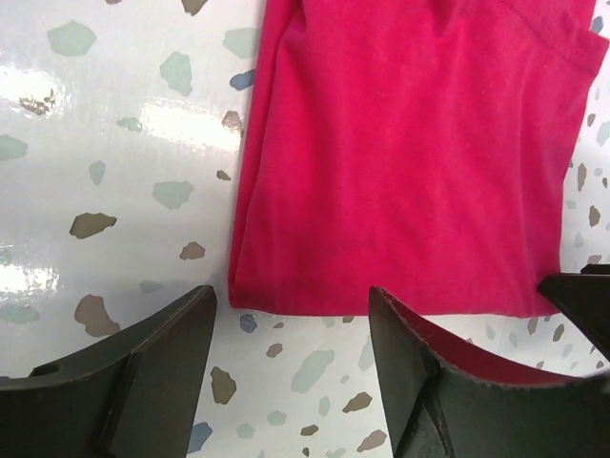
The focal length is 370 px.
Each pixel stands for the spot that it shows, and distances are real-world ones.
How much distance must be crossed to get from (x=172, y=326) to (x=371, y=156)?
115mm

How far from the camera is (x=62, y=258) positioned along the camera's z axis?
133 millimetres

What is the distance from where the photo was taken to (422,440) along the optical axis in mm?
81

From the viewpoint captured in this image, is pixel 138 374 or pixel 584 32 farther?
pixel 584 32

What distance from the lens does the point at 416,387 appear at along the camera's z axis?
85 mm

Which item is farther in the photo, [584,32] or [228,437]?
[584,32]

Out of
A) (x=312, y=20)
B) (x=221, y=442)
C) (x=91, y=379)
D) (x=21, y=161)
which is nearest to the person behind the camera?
(x=91, y=379)

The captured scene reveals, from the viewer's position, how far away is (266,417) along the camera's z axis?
182 millimetres

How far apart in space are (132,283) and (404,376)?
10.8 cm

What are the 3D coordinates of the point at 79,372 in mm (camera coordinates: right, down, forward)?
(-43, 26, 68)

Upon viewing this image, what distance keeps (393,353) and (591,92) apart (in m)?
0.278

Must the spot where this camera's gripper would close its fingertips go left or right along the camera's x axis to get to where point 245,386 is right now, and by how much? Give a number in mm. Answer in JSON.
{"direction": "left", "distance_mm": 23}

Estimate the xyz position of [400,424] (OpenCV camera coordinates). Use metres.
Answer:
(0.024, 0.051, 0.098)

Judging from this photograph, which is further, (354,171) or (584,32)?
(584,32)

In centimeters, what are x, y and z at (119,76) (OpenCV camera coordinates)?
(-6.9, -5.6, 13.3)

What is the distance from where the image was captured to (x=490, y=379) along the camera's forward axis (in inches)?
2.46

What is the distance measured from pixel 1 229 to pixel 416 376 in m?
0.139

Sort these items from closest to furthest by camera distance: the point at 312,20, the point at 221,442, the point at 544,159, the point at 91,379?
the point at 91,379 → the point at 312,20 → the point at 221,442 → the point at 544,159

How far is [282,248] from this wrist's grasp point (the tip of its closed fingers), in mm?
23

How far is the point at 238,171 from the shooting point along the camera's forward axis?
15.8 centimetres

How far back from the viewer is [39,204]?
128 mm

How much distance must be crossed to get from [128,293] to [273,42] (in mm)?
116

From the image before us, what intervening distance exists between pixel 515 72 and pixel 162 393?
22.6cm

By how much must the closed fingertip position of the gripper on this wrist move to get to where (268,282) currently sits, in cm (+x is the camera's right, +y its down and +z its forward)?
(-1.0, -0.2, 1.3)

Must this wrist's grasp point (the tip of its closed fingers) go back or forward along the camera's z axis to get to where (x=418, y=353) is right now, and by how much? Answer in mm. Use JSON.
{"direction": "back", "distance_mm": 65}

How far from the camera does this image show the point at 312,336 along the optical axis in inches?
7.39

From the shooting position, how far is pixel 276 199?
6.29 inches
